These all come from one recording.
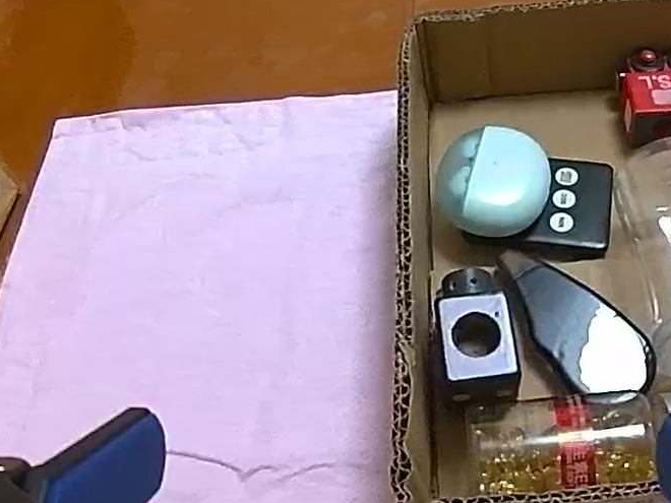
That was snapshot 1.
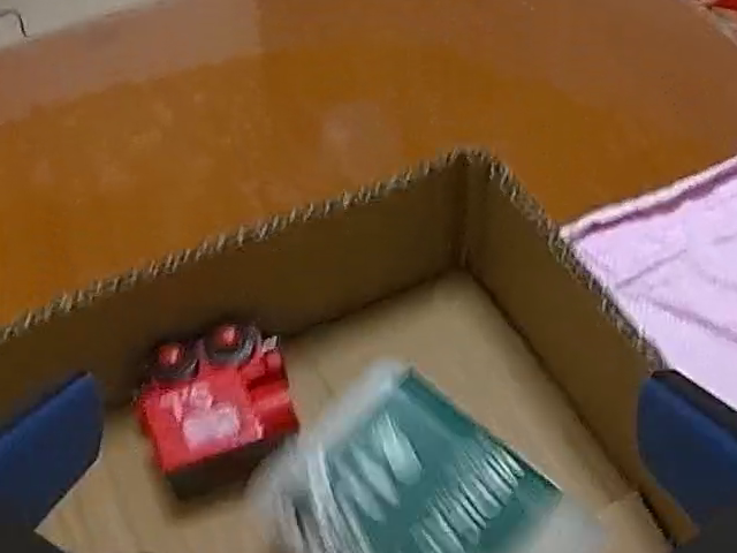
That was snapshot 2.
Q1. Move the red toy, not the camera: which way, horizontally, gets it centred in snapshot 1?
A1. left

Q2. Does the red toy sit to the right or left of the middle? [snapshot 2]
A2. left

